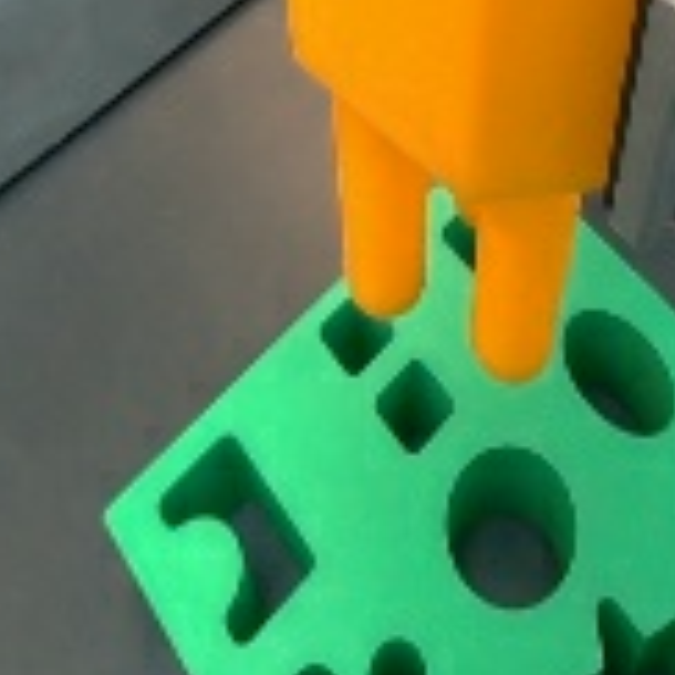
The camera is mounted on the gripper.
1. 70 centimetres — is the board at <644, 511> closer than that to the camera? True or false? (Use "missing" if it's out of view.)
true
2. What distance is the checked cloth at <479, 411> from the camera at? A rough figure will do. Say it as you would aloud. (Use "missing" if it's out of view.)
missing
